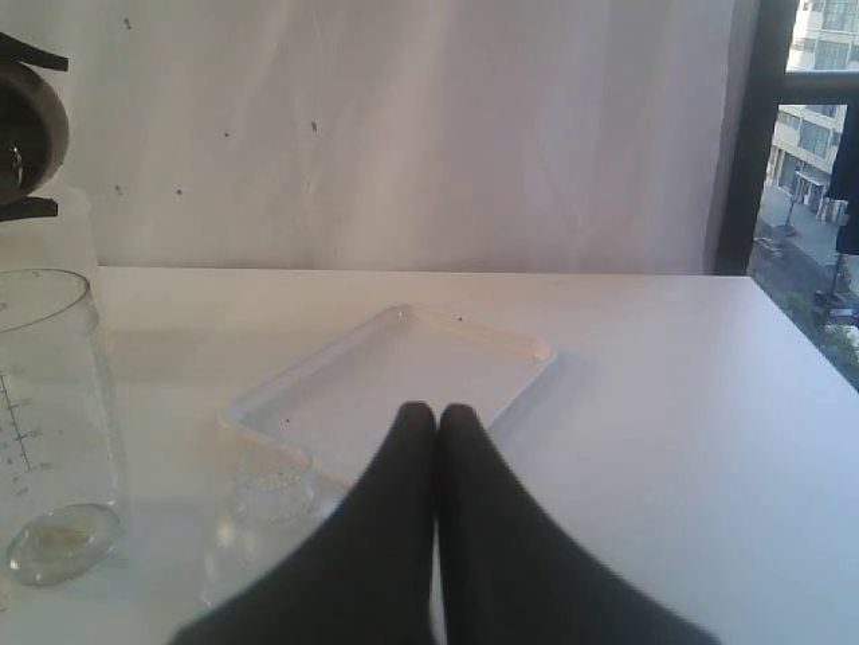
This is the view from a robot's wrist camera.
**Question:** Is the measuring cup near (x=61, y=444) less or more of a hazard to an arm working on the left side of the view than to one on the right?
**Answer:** more

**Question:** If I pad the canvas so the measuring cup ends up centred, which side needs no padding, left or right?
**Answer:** right

